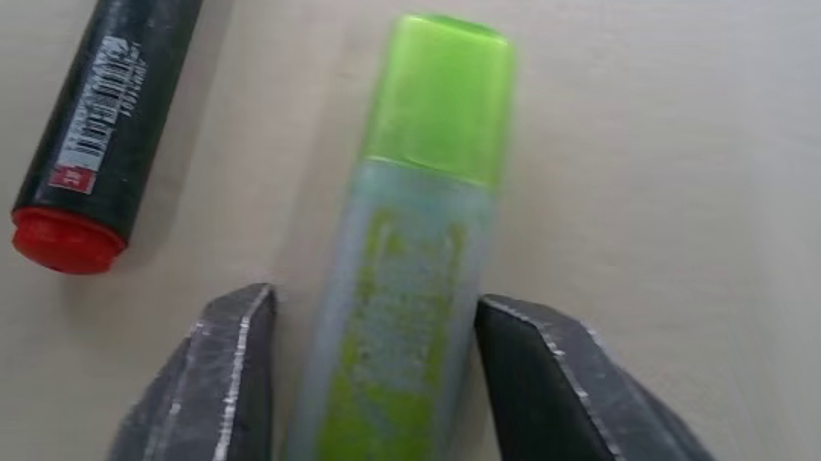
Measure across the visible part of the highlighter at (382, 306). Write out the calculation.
Real size ~ 2.2 cm
Opposite edges: (327, 292), (471, 329)
Apparent size = sqrt((471 - 327)**2 + (329 - 292)**2) = 149 px
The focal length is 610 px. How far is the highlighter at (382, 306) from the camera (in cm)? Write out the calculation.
Depth = focal length * real size / apparent size = 610 * 2.2 / 149 = 9.0 cm
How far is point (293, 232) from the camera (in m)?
0.105
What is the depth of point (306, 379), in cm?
8.8
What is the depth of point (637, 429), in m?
0.063
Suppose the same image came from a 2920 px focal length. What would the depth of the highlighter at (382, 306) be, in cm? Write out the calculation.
Depth = focal length * real size / apparent size = 2920 * 2.2 / 149 = 43.1 cm
